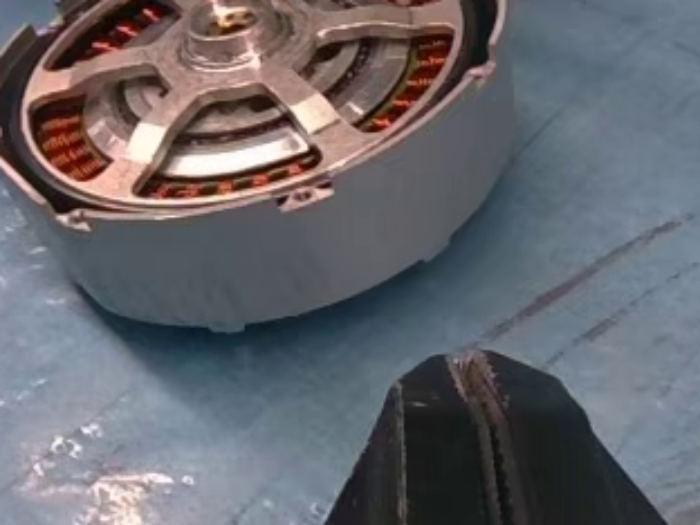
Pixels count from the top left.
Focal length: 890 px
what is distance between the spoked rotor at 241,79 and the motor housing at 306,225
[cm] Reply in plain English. 3.5 cm or so.
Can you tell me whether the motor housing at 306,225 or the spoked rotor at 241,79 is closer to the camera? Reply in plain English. The motor housing is nearer the lens.
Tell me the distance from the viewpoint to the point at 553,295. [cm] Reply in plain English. The depth is 14.6 cm.
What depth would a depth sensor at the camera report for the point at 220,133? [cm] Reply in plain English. 14.8 cm from the camera.
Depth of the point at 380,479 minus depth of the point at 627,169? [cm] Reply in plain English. About -8.8 cm.
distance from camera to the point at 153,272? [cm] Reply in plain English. Maybe 13.5 cm.
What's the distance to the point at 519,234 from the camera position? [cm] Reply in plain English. It's roughly 15.7 cm from the lens.
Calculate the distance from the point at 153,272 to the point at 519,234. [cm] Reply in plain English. 6.4 cm or so.
